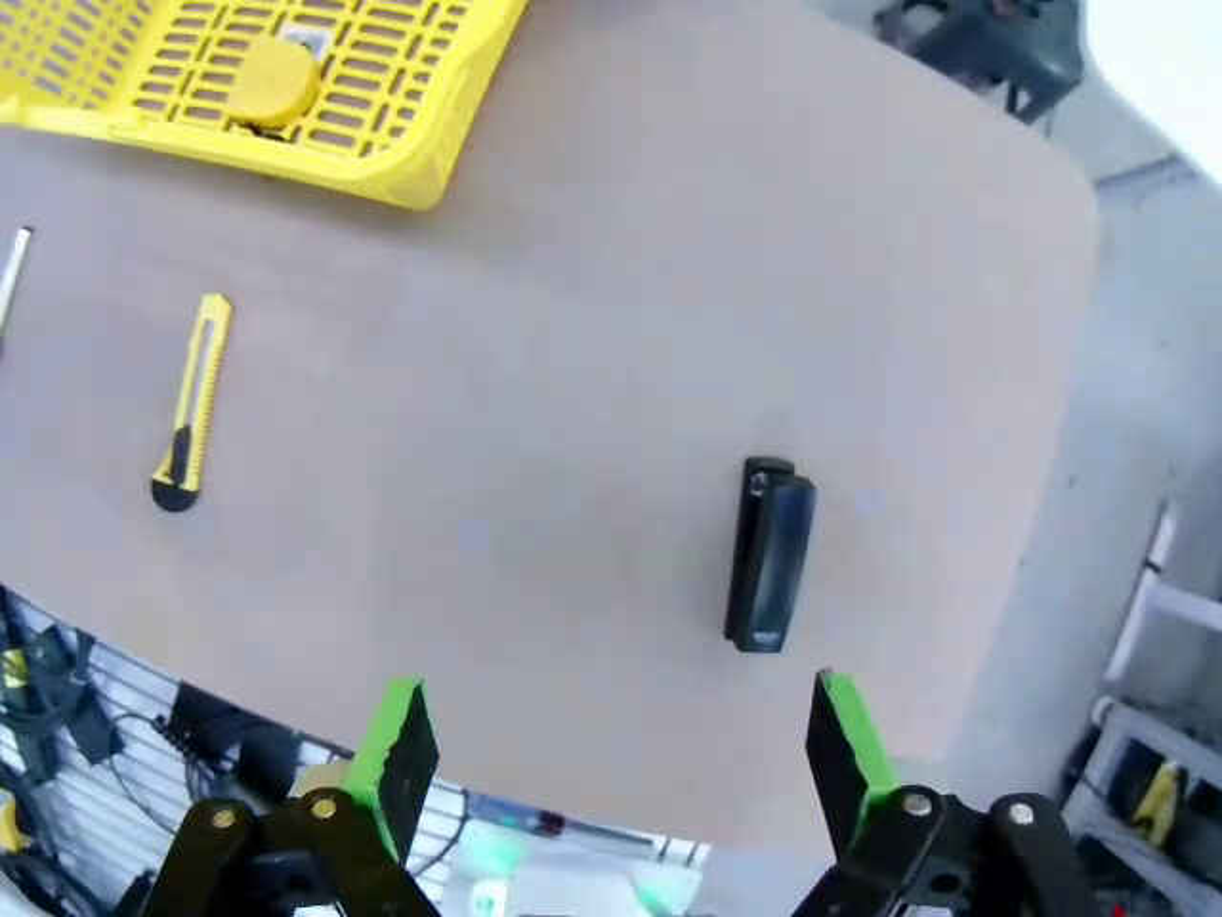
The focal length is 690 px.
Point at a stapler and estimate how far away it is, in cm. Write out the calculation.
Pixel: (768, 554)
Endpoints: (758, 652), (782, 461)
Apparent span = sqrt((782 - 758)^2 + (652 - 461)^2) = 193 px
Physical span: about 11.8 cm
Distance from the camera = focal length * physical span / apparent span = 690 * 11.8 / 193 = 42.2 cm
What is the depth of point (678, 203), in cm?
40.8
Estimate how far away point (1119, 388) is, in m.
1.416
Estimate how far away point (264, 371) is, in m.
0.398
